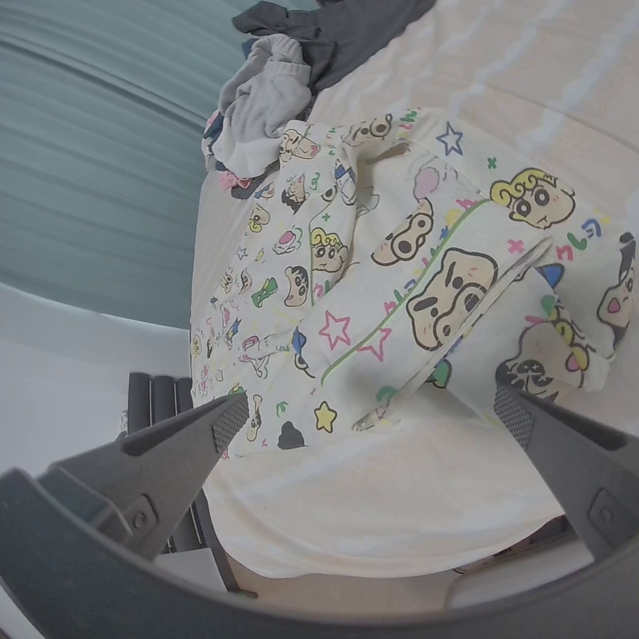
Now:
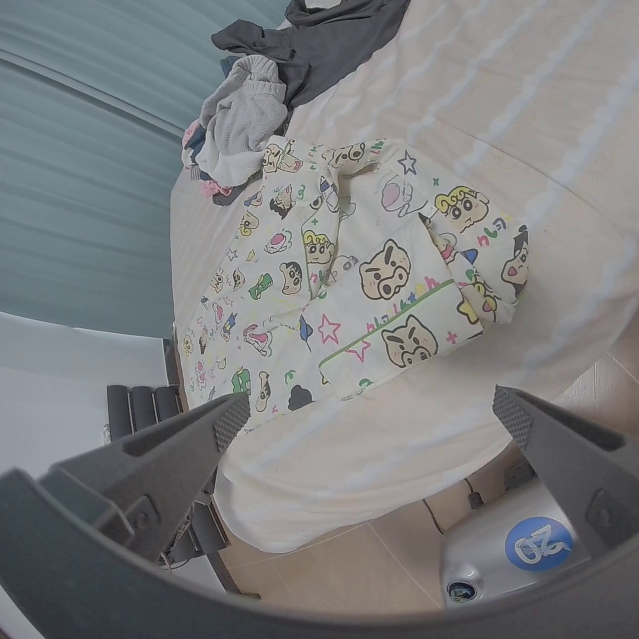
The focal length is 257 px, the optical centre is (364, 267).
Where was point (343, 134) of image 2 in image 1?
[369, 112]
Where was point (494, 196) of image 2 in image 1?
[580, 187]
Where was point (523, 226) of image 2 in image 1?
[627, 234]
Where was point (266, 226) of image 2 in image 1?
[277, 222]
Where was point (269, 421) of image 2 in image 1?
[259, 453]
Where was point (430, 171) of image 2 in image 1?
[483, 148]
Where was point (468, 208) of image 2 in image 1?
[543, 202]
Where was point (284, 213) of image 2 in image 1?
[296, 206]
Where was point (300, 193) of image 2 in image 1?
[314, 182]
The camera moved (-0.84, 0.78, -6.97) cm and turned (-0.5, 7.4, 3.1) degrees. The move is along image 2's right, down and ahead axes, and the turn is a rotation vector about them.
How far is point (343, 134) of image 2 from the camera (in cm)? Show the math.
In image 1: (369, 112)
Lens distortion: too large to triangulate
Estimated depth ≈ 33.0 cm
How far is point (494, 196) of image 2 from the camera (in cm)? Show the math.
In image 1: (580, 187)
Lens distortion: too large to triangulate
Estimated depth ≈ 19.4 cm
